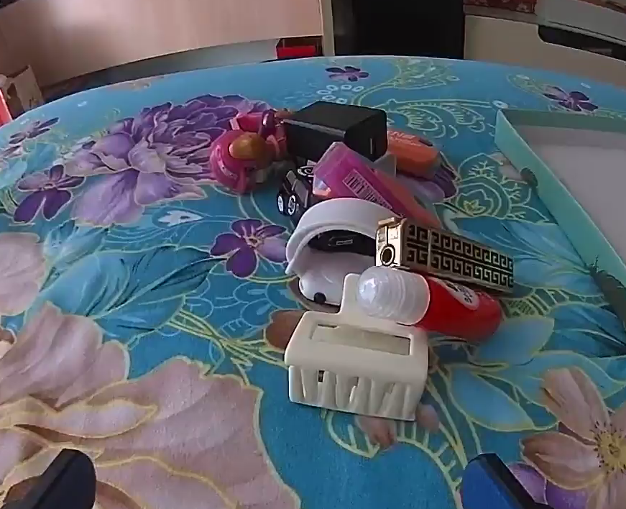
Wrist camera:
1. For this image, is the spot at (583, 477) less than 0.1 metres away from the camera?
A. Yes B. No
B.
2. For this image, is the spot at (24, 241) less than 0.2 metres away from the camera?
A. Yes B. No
B.
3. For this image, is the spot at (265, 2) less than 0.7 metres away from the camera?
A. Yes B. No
B.
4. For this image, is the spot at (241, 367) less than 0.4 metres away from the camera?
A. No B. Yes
B.
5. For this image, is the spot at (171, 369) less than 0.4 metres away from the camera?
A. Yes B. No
A.
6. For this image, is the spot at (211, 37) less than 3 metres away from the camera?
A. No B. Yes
B.
